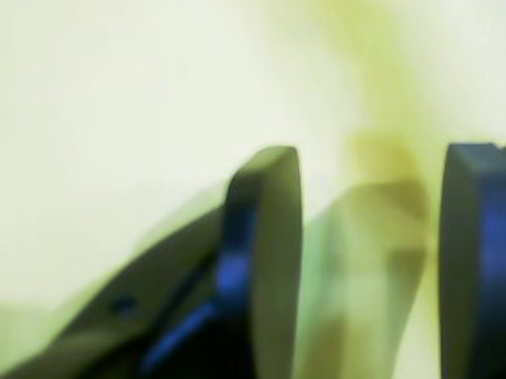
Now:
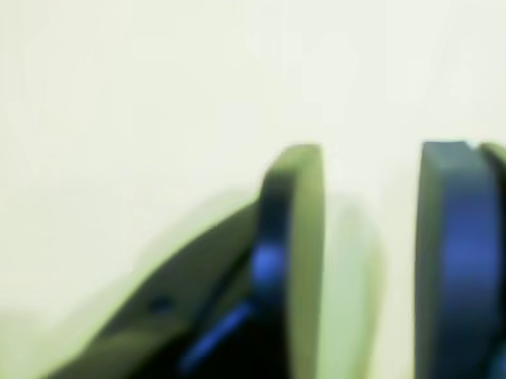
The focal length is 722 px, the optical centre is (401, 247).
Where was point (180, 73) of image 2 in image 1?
out of view
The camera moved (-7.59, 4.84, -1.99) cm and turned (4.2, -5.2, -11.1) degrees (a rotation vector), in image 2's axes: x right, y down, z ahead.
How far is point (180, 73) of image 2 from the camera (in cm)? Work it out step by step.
Match in image 1: out of view, so can't triangulate
Estimated depth ≈ 13.6 cm
